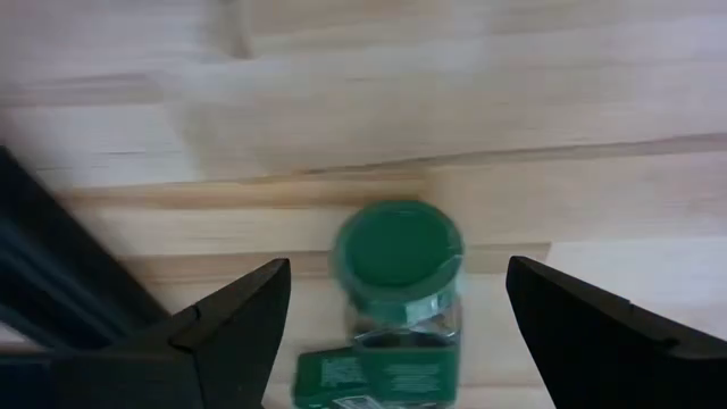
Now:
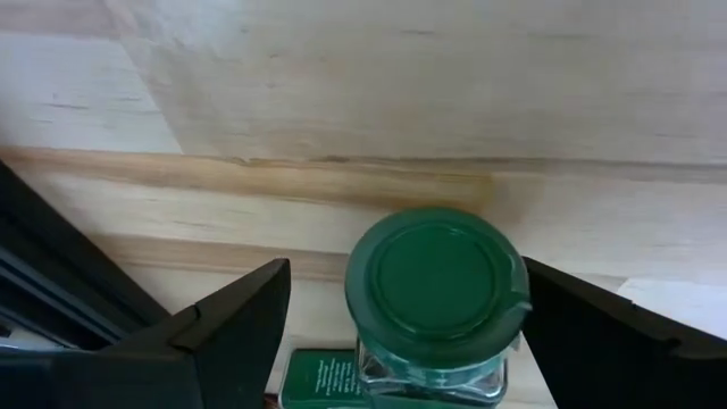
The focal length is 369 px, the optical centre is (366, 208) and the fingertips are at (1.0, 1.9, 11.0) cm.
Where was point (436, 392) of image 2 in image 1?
[408, 333]
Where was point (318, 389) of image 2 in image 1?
[324, 383]
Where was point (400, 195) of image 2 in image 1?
[365, 194]
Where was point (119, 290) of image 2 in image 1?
[144, 308]
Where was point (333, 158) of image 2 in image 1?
[313, 171]
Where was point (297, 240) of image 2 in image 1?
[288, 242]
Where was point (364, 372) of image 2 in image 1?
[353, 331]
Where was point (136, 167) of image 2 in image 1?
[164, 195]
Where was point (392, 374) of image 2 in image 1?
[373, 325]
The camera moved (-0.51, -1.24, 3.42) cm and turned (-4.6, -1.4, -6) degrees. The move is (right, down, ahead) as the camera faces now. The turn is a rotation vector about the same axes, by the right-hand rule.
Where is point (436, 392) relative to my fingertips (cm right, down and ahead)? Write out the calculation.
Same point in image 1: (408, 333)
Lens distortion: small
With the camera's turn undone = (408, 333) rotated by (4.6, 1.4, 6) degrees = (405, 305)
Disparity in y = 305 - 392 = -87 px
Pixels from centre = 305 - 208 = 97 px
Depth = (focal length * move down - pixels from centre * move ahead) / disparity = (369 * (-1.24) - 97 * 3.42) / (-87) = (-457.56 - 331.74) / (-87) = -789.3 / (-87) = 9.1 cm
Right of the camera = (x - centre x) * depth / focal length = (436 - 366) * 9.1 / 369 = 1.7 cm
Down from the camera = (y - centre y) * depth / focal length = (392 - 208) * 9.1 / 369 = 4.5 cm
From the fingertips = (right, down, depth) - fingertips = (1.7, 4.5, 9.1) - (1.0, 1.9, 11.0) = (0.7, 2.6, -1.9) cm
Between the fingers? no
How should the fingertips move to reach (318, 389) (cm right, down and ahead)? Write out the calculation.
Same point in image 1: (324, 383)
Lens distortion: small
With the camera's turn undone = (324, 383) rotated by (4.6, 1.4, 6) degrees = (318, 343)
Disparity in y = 343 - 389 = -46 px
Pixels from centre = 343 - 208 = 135 px
Depth = (focal length * move down - pixels from centre * move ahead) / disparity = (369 * (-1.24) - 135 * 3.42) / (-46) = (-457.56 - 461.7) / (-46) = -919.26 / (-46) = 20.0 cm
Right of the camera = (x - centre x) * depth / focal length = (318 - 366) * 20.0 / 369 = -2.6 cm
Down from the camera = (y - centre y) * depth / focal length = (389 - 208) * 20.0 / 369 = 9.8 cm
From the fingertips = (right, down, depth) - fingertips = (-2.6, 9.8, 20.0) - (1.0, 1.9, 11.0) = (-3.6, 7.9, 9.0) cm
Between the fingers? no
